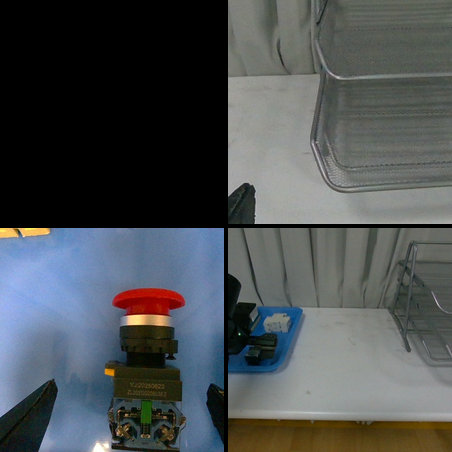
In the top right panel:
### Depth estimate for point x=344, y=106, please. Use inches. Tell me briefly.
Point x=344, y=106 lies at roughly 25.3 in from the camera.

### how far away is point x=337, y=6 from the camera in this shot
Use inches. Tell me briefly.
The distance from the camera to point x=337, y=6 is 25.9 in.

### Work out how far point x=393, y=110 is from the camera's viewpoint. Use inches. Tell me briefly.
Relative to the camera, point x=393, y=110 sits at a depth of 24.3 in.

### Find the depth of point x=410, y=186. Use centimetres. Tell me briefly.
The range from the camera to point x=410, y=186 is 34.1 cm.

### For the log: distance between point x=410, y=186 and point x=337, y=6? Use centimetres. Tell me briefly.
The distance of point x=410, y=186 from point x=337, y=6 is about 42.0 cm.

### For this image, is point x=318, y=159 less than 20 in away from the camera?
yes

